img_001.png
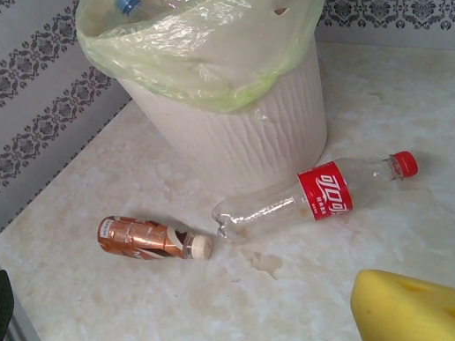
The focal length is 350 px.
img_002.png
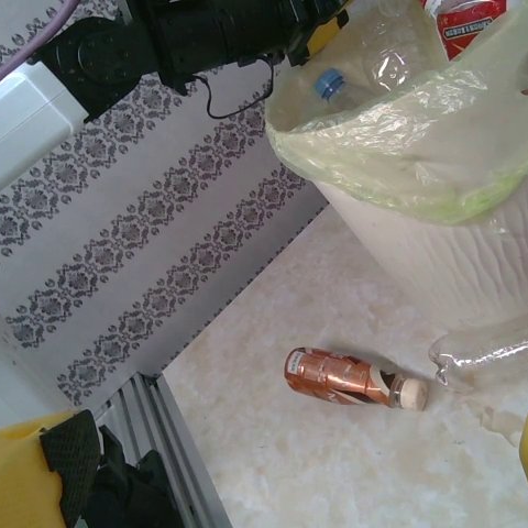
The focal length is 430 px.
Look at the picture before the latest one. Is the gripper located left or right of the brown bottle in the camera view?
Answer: Right.
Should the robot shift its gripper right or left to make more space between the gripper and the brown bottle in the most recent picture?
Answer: Left.
